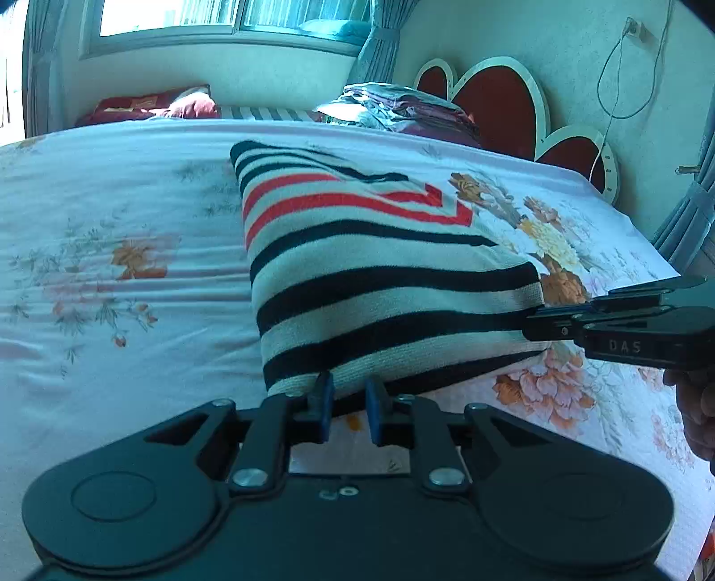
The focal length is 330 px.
how far between point (466, 253) and the bed @ (112, 233)
Report lengths in centimeters. A rough figure will do.
Approximately 30 centimeters.
Which one is farther, camera-wise: point (396, 310) or the bed @ (112, 233)?
The bed @ (112, 233).
How far is point (557, 404) located from the sweater @ (380, 286)? Report lengths in centimeters. A rough figure will do.
Approximately 17 centimeters.
